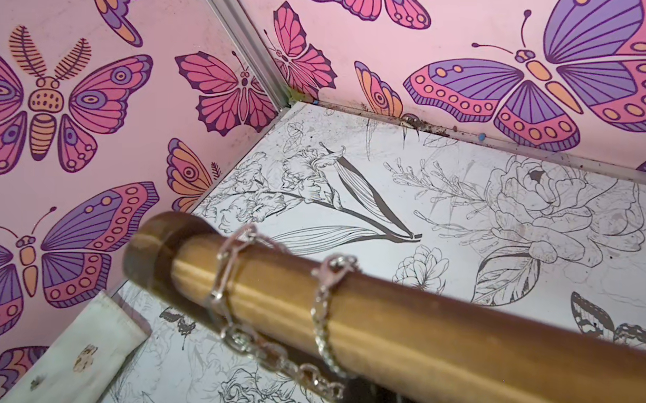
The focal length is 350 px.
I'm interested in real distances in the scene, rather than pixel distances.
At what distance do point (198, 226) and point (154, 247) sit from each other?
0.44 inches

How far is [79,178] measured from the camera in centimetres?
54.1

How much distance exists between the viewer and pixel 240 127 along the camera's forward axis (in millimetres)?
669

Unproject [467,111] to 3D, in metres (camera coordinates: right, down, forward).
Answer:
(0.179, -0.103, 0.410)

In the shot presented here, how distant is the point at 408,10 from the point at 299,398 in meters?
0.37

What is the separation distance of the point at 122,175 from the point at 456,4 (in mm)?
508

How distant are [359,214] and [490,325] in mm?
357

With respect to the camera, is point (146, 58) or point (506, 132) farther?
point (146, 58)

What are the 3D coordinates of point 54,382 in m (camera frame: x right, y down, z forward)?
(-0.285, 0.179, 0.473)

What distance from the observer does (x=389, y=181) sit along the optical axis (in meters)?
0.42

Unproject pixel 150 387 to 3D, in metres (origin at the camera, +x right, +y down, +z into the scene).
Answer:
(-0.167, 0.170, 0.419)

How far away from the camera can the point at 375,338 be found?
2.77 inches

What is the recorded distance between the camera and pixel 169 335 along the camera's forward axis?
44.8 cm

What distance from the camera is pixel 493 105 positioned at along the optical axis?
37.3 cm

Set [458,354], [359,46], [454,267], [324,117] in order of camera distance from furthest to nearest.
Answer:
[324,117]
[359,46]
[454,267]
[458,354]

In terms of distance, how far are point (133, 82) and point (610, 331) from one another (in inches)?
24.15

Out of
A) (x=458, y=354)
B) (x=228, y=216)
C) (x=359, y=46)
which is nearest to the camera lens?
(x=458, y=354)

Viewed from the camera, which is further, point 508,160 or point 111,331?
point 111,331

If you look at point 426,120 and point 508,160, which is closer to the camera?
point 508,160

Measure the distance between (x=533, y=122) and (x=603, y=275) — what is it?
0.536ft

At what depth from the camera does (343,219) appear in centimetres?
42.6

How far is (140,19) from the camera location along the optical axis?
0.52 metres

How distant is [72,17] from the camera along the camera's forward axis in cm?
47.5
